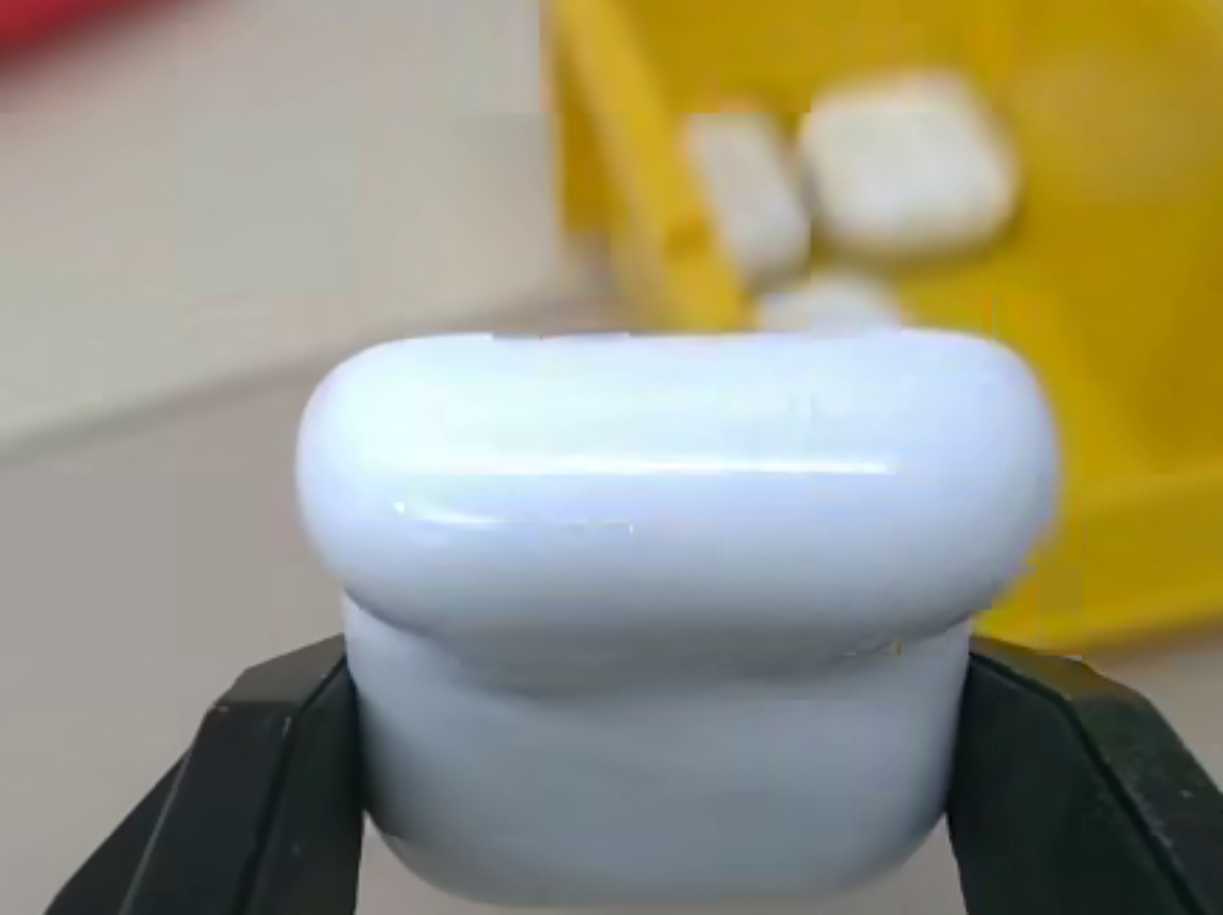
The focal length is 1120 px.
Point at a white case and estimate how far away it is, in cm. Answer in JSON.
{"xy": [676, 611], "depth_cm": 7.2}
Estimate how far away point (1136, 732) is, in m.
0.074
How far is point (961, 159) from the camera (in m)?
0.243
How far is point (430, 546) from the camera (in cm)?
7.1
